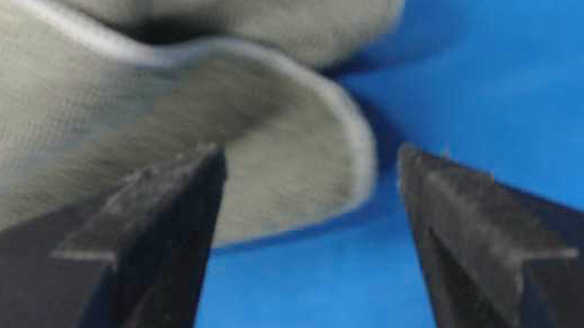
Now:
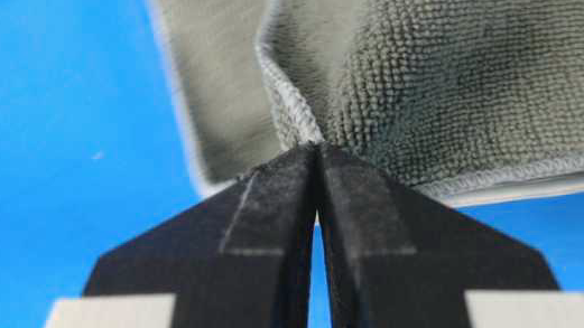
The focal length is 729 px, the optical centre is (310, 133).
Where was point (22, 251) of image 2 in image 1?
out of view
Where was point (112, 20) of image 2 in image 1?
out of view
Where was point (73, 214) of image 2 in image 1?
out of view
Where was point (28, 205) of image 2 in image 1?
out of view
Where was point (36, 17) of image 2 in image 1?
out of view
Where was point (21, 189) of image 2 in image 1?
out of view
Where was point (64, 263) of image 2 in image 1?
out of view
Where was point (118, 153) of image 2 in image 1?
out of view
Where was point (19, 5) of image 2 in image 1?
out of view
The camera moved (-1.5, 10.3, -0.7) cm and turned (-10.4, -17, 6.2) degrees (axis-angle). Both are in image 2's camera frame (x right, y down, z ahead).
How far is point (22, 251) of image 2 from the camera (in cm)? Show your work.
In image 1: out of view, so can't triangulate
Depth by eye ≈ 29.6 cm
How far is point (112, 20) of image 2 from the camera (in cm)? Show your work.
In image 1: out of view, so can't triangulate
Depth by eye ≈ 28.0 cm
